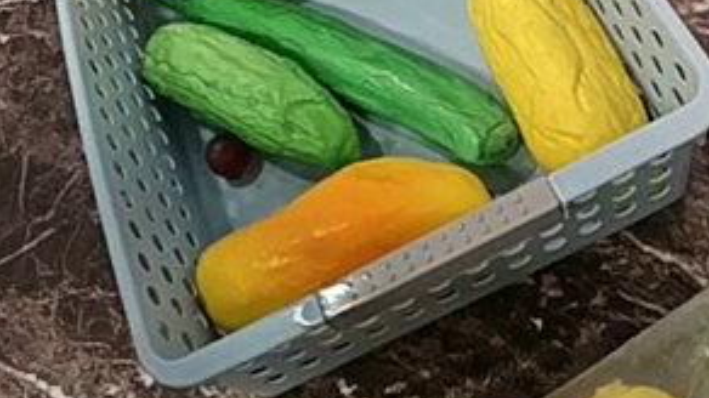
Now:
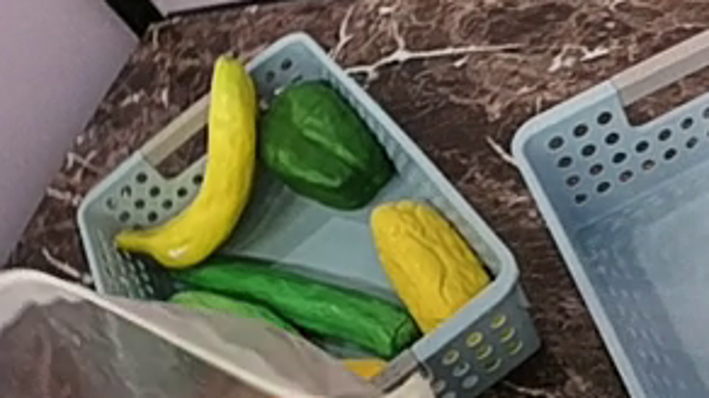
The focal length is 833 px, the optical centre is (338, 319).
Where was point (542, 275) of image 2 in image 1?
hidden
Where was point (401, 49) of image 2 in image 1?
out of view
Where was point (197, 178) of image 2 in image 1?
out of view
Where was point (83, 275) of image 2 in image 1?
out of view
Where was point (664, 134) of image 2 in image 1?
out of view
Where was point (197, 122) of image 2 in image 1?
out of view
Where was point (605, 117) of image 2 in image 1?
out of view
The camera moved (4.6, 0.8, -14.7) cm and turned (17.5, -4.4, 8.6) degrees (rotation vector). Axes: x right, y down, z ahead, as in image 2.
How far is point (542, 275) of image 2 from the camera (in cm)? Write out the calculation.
Match in image 1: hidden, so can't triangulate
Estimated depth ≈ 47.1 cm
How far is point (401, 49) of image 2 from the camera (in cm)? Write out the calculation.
Match in image 1: out of view, so can't triangulate
Estimated depth ≈ 63.3 cm
